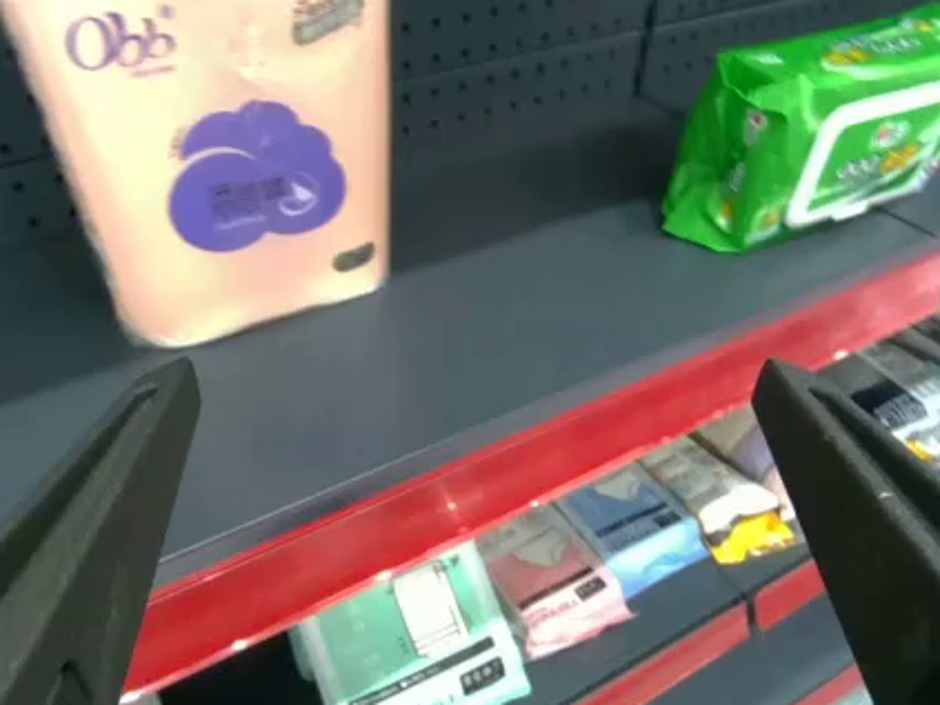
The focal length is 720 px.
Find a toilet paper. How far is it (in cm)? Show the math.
Position in the image: (238, 154)
Endpoints: (65, 173), (387, 173)
Size in pixels = 387 - 65 = 322 px
Real size: about 15.8 cm
Depth = focal length * real size / size in pixels = 720 * 15.8 / 322 = 35.3 cm
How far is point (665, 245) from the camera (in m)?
0.46
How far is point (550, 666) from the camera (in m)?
0.70
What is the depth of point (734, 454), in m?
0.84
